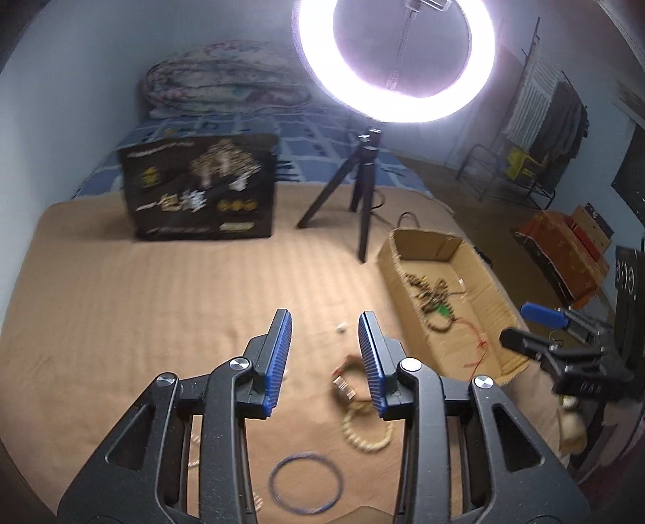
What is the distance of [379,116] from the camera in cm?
28.1

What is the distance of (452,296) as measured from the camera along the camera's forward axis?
1.229ft

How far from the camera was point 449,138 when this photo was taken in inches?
69.26

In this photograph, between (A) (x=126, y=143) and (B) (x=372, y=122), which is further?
(A) (x=126, y=143)

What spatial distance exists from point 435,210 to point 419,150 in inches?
59.77

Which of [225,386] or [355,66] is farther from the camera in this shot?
[355,66]

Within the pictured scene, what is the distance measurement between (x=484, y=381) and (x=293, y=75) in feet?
3.492

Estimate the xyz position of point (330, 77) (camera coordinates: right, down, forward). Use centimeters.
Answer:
(0.9, -20.5, 23.7)

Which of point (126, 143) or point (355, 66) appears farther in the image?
point (126, 143)

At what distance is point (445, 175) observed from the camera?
178.2cm

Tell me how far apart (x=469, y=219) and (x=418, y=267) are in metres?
1.213

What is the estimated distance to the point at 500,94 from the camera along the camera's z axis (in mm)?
1286

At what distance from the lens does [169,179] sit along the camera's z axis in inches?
11.49

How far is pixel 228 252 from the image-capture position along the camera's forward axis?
13.73 inches

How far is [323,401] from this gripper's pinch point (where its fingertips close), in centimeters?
15.9

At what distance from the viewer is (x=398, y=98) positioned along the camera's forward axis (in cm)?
26.5

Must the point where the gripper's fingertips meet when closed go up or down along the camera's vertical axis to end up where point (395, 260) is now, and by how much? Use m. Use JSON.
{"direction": "up", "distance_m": 0.026}

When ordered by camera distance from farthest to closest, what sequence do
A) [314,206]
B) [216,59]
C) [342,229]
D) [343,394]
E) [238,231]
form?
[216,59]
[342,229]
[314,206]
[238,231]
[343,394]

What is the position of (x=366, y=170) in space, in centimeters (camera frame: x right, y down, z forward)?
(6.2, -12.1, 34.2)

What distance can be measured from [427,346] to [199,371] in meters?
0.251

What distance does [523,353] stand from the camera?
13.1 cm

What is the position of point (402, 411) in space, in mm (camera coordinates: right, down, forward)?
(25, 49, 64)

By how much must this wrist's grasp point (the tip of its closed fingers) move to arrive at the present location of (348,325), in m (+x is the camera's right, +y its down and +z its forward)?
(0.033, 0.056, 0.177)

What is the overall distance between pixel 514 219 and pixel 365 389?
82.64 inches

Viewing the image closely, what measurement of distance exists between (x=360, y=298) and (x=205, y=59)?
3.203 ft

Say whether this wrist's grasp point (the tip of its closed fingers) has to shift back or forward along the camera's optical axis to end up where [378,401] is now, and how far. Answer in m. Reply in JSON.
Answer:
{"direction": "back", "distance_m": 0.062}

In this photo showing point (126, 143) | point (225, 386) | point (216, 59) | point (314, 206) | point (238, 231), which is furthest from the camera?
point (216, 59)
